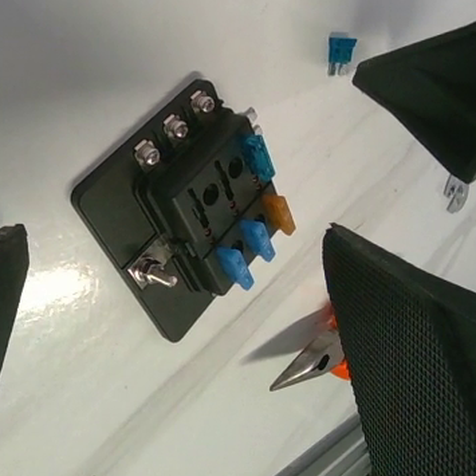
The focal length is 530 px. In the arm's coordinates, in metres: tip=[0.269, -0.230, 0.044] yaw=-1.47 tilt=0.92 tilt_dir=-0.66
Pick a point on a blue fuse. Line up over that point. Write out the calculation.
Blue fuse: at (232, 260)
Spot straight below the gripper: (91, 206)
Error right in the picture ≈ 0.044 m
Error up in the picture ≈ -0.026 m
Picture right, in the arm's axes = (cos(yaw), sin(yaw)) = (cos(-1.47), sin(-1.47)) = (0.101, -0.995)
Picture up, in the arm's axes = (-sin(yaw), cos(yaw)) = (0.995, 0.101)
Move = error right · picture right + error up · picture up = 0.044 · (0.101, -0.995) + (-0.026) · (0.995, 0.101) = (-0.021, -0.046) m
New position = tip + move = (0.269, -0.230) + (-0.021, -0.046) = (0.248, -0.276) m
Distance to move = √((-0.021)² + (-0.046)²) = 0.051 m
Already lined up (within 0.02 m)? 0.051 ≥ 0.02, so no
